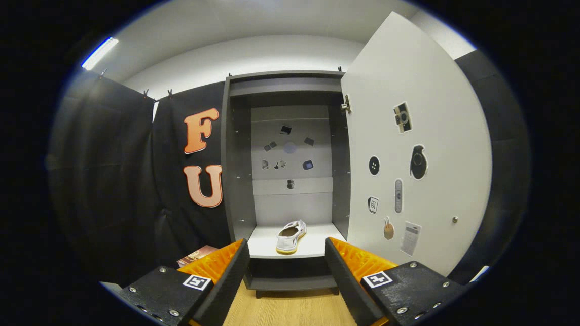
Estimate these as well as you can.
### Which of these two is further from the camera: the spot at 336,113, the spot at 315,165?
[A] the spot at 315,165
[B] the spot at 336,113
[A] the spot at 315,165

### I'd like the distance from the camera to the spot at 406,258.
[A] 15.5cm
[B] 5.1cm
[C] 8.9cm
[A] 15.5cm

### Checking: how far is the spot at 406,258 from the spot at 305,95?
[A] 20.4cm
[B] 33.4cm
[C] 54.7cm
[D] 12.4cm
[C] 54.7cm

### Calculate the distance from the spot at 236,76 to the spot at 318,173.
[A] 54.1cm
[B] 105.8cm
[A] 54.1cm

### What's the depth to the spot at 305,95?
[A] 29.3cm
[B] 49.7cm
[B] 49.7cm

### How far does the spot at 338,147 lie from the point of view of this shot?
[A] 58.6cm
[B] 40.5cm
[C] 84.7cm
[A] 58.6cm

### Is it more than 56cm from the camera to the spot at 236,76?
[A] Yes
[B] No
[B] No

